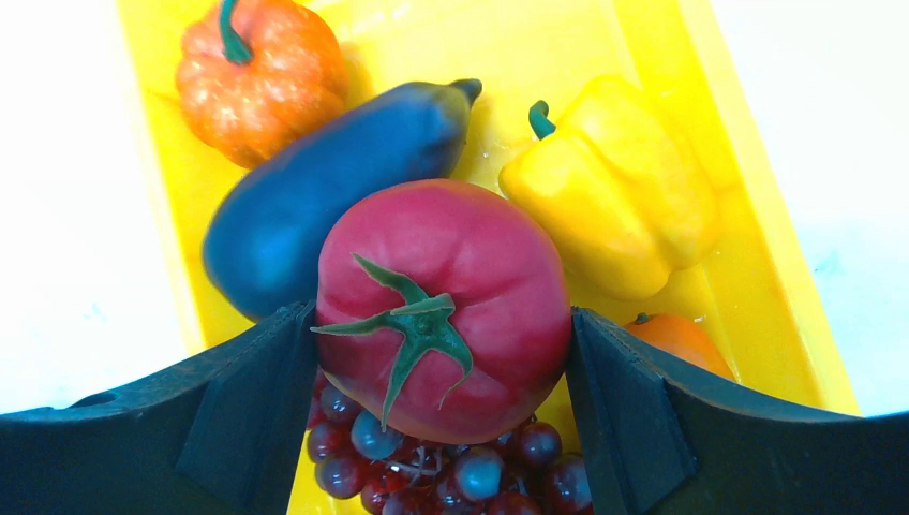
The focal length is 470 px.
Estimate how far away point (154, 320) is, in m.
0.28
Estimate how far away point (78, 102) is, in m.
0.29
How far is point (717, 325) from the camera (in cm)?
21.6
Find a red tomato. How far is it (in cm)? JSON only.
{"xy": [446, 285], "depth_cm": 12.0}
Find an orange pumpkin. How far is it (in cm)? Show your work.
Position in the image: (263, 70)
Endpoints: (184, 119), (331, 30)
Size in the image = √((331 − 184)² + (119 − 30)²) = 172 px
Real size ≈ 8.1 cm
Depth = focal length × real size / size in the image = 470 × 8.1 / 172 = 22.1 cm
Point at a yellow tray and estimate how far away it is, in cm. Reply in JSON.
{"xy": [751, 162], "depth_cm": 16.3}
